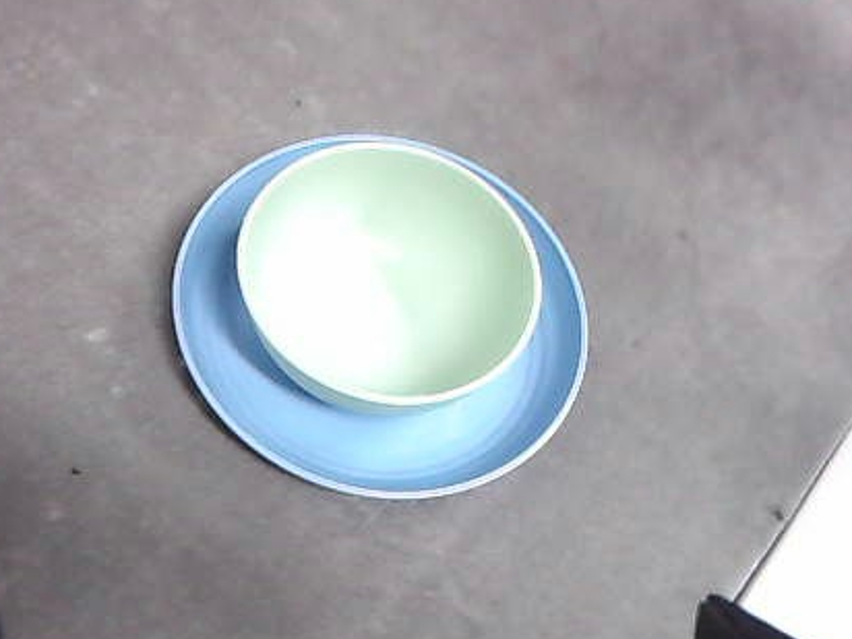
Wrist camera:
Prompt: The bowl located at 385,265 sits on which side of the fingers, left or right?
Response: right

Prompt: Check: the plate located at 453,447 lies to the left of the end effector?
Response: no

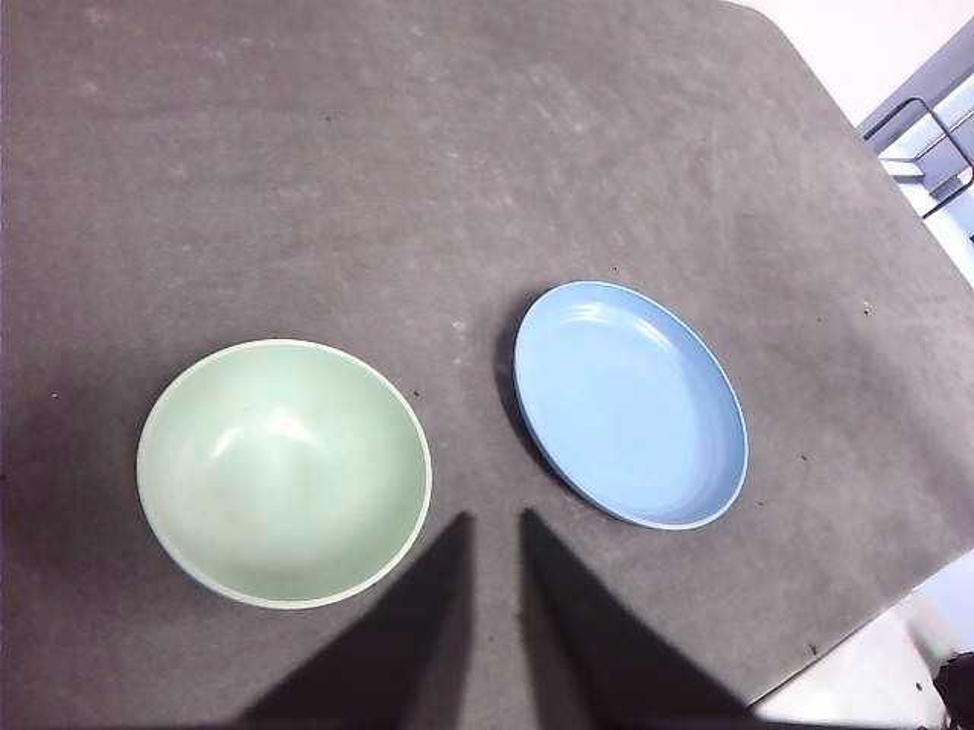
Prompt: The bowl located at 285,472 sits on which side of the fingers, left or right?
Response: left

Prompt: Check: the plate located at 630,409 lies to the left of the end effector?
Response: no

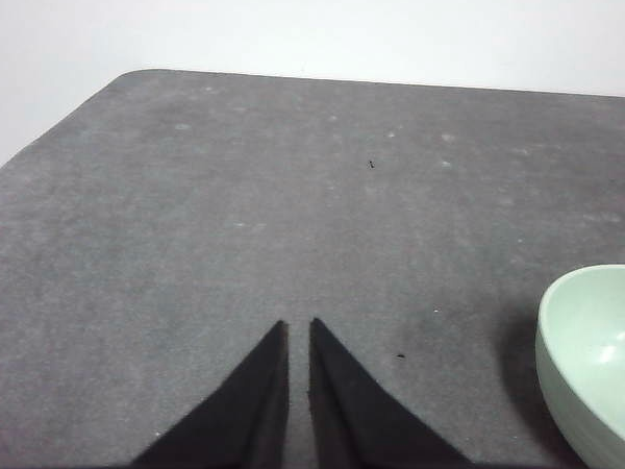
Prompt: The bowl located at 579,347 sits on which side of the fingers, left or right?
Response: right

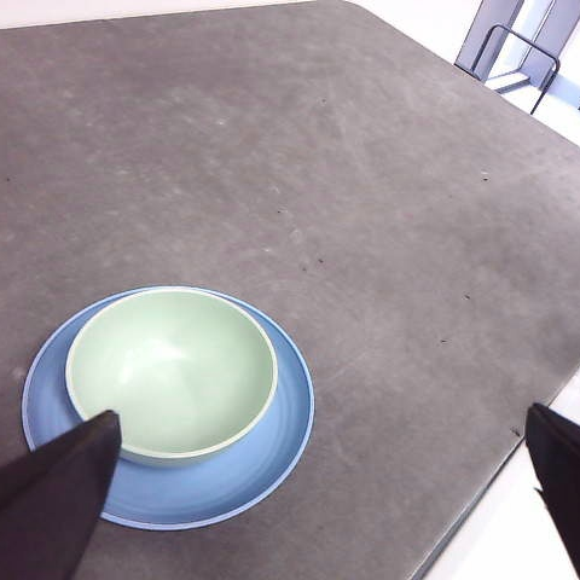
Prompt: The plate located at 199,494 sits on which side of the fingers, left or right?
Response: left

